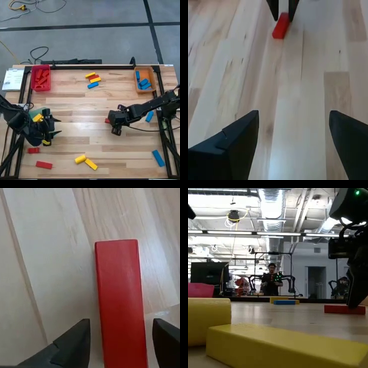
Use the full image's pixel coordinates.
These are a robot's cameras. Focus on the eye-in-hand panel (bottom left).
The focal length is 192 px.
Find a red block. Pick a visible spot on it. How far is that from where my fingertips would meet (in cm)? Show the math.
Where the fingertips would meet: pixel (120, 327), depth: about 10.9 cm
Red block: pixel (120, 315), depth: about 10.4 cm
Forward = object depth - fingertip depth = 10.4 - 10.9 = -0.5 cm
Right of the fingertips: about 0.0 cm
Down from the fingertips: about -0.7 cm
Distance = sqrt(forward^2 + right^2 + down^2) = sqrt((-0.5)^2 + 0.0^2 + (-0.7)^2) = 0.9 cm
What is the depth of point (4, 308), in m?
0.122
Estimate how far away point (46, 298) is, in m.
0.121
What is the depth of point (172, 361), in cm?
8.0
